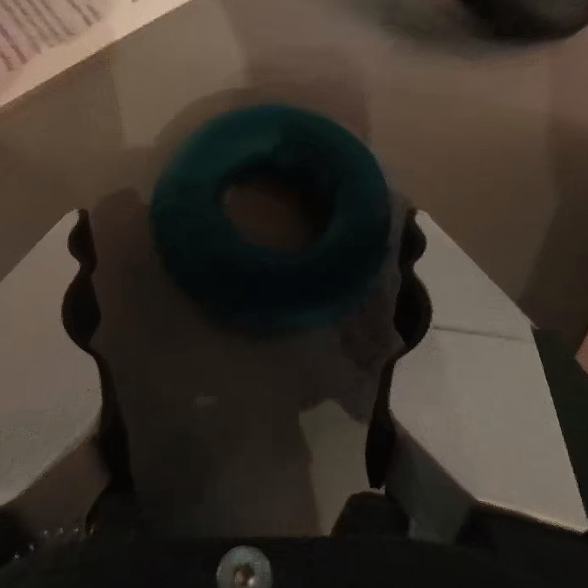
- Depth reading at the spot at pixel (x=548, y=101)?
- about 0.182 metres
- ok so the spot at pixel (x=193, y=412) and the spot at pixel (x=306, y=559), which one is further away from the camera in this shot
- the spot at pixel (x=193, y=412)
- Along the viewing direction, how far away is the spot at pixel (x=389, y=349)?
- about 0.154 metres
- Estimate the camera's range to the spot at pixel (x=4, y=231).
- about 0.153 metres
- Estimate the distance from the camera to the spot at pixel (x=389, y=91).
- about 0.178 metres
- From this vantage point, how far off is the spot at pixel (x=107, y=581)?
- about 0.051 metres
